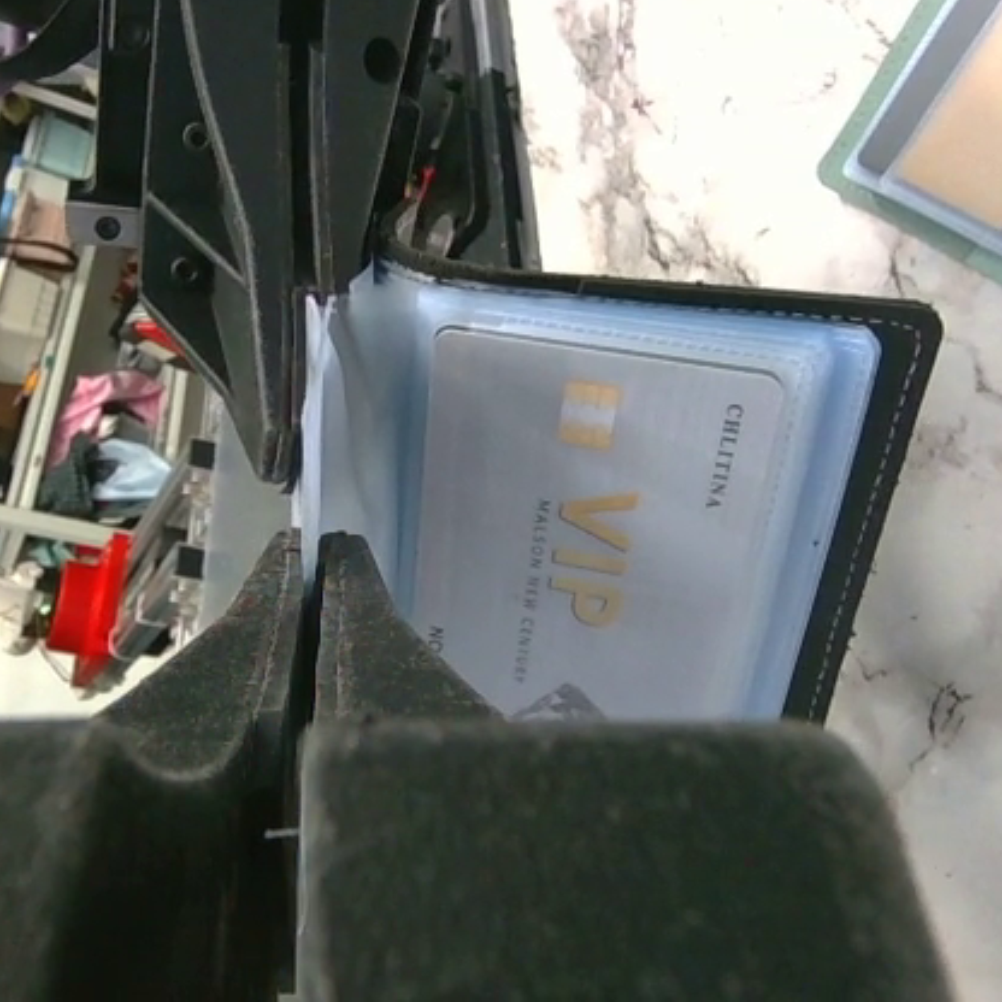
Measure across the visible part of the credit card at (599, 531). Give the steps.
Physical span ≈ 6.3 cm
Edges: (419, 517), (779, 546)
Span in pixels = sqrt((779 - 419)^2 + (546 - 517)^2) = 361 px
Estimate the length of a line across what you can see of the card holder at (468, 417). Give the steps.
Physical span ≈ 9.7 cm
Edges: (303, 464), (880, 528)
Span in pixels = sqrt((880 - 303)^2 + (528 - 464)^2) = 581 px
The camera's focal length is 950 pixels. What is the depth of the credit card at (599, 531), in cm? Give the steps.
Distance = focal length * physical span / span in pixels = 950 * 6.3 / 361 = 16.6 cm
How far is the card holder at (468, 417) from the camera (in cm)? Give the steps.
Distance = focal length * physical span / span in pixels = 950 * 9.7 / 581 = 15.9 cm
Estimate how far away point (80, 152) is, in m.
2.744
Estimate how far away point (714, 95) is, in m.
0.337
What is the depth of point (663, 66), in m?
0.371
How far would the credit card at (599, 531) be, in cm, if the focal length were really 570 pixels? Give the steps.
Distance = focal length * physical span / span in pixels = 570 * 6.3 / 361 = 9.9 cm
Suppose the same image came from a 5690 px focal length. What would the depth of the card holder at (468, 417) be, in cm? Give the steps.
Distance = focal length * physical span / span in pixels = 5690 * 9.7 / 581 = 95.0 cm
